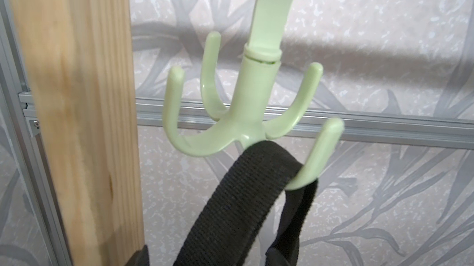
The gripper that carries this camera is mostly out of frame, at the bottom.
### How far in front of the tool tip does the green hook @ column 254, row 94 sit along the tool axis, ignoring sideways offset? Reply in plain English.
I'd say 1 inch.

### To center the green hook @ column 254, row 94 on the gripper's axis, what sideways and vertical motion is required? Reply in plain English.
The offset is 1 inch to the right and 2 inches up.

